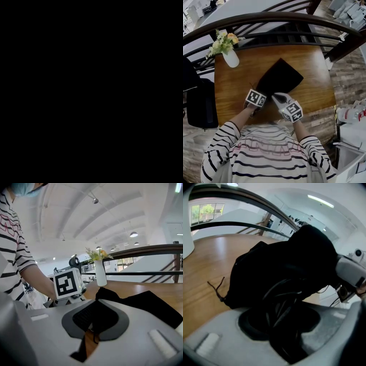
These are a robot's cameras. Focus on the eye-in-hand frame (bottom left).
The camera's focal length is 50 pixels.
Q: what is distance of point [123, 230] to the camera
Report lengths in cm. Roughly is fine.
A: 308 centimeters
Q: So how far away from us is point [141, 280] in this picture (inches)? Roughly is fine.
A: 51 inches
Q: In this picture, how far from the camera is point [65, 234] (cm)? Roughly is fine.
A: 316 centimeters
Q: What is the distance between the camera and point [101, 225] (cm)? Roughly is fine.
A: 300 centimeters
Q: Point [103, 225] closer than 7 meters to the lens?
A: yes
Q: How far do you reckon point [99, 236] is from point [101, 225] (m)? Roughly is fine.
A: 1.30 meters
